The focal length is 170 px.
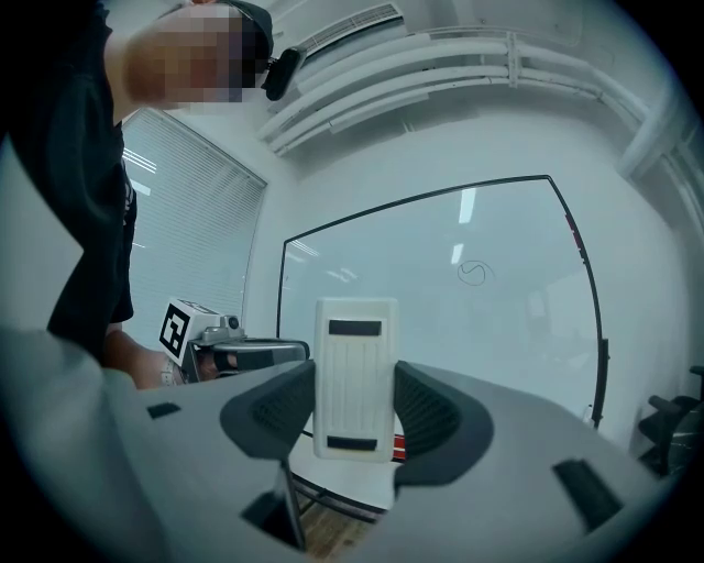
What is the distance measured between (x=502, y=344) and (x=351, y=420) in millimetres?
487

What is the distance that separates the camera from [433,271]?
0.48 metres

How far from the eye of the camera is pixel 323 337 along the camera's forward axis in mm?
114

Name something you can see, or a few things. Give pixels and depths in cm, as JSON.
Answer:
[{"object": "whiteboard", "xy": [440, 287], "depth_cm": 46.6}, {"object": "eraser", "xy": [356, 374], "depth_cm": 10.7}]

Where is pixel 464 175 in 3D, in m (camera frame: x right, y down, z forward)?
(0.656, -0.621, 0.779)

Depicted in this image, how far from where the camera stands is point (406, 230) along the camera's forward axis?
0.56 metres

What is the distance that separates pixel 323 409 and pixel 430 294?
1.497 ft

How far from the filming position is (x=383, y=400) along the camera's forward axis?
0.10m

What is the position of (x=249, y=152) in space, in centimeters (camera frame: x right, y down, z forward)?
(-84.7, -103.6, 101.1)

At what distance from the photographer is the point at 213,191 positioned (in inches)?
31.89

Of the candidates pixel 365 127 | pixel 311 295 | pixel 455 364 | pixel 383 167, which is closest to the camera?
pixel 455 364

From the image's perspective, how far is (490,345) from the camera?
0.37 meters

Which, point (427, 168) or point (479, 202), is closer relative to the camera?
point (479, 202)

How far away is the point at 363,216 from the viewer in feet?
2.13

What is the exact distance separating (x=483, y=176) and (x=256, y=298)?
5.300 feet

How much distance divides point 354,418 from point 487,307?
47.6 cm

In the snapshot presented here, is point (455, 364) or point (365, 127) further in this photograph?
point (365, 127)

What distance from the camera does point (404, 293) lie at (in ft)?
1.69
